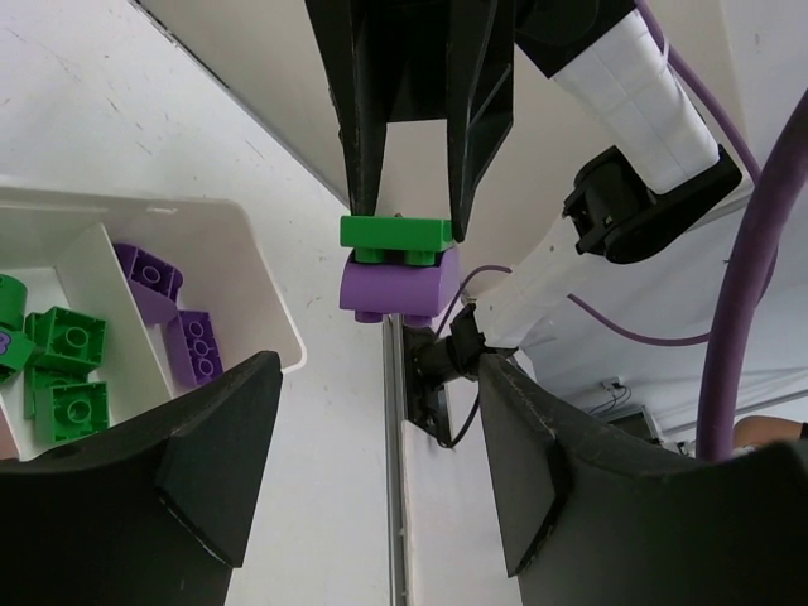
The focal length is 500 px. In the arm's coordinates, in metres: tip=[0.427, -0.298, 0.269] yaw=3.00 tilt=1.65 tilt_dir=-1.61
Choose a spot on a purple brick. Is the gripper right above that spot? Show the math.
Purple brick: pixel (397, 284)
Going straight down, the gripper lands at: (2, 553)
Offset right in the picture ≈ -0.010 m (as if seen from straight overhead; perspective puts the point's pixel right of the landing spot)
Offset up in the picture ≈ 0.016 m
Picture right, in the arm's axes = (cos(yaw), sin(yaw)) = (cos(3.00), sin(3.00)) = (-0.990, 0.141)
Picture up, in the arm's axes = (-sin(yaw), cos(yaw)) = (-0.141, -0.990)
Move = offset right × picture right + offset up × picture up = -0.010 × (-0.990, 0.141) + 0.016 × (-0.141, -0.990) = (0.008, -0.017) m
Goal = tip + move = (0.427, -0.298) + (0.008, -0.017) = (0.435, -0.315) m
Length of the move = √(0.008² + (-0.017)²) = 0.019 m
Lined up (within 0.02 m)? 0.019 < 0.02, so yes
